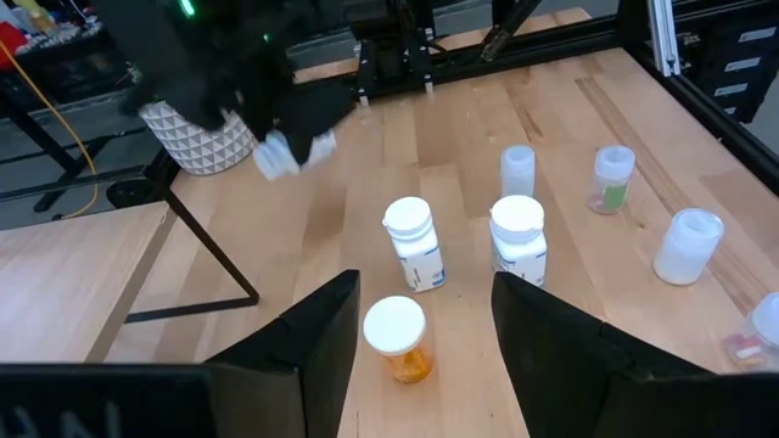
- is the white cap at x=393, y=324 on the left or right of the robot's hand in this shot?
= left
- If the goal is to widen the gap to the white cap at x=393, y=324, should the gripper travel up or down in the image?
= up
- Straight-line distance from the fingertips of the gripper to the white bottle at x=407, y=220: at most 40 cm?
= Yep.
